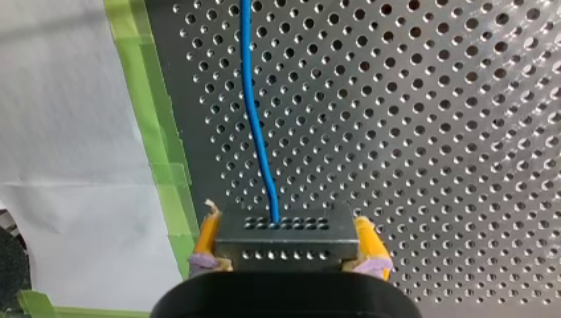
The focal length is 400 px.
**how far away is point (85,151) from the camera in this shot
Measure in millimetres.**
About 445 mm from the camera.

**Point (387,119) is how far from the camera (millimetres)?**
Point (387,119) sits about 342 mm away.

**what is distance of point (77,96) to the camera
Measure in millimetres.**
Depth: 413 mm.

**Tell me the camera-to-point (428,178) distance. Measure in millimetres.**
358 mm.

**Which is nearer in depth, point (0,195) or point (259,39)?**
Point (259,39) is closer.

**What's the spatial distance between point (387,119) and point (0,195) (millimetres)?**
They're about 513 mm apart.

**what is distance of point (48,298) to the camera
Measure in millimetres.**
Around 586 mm.

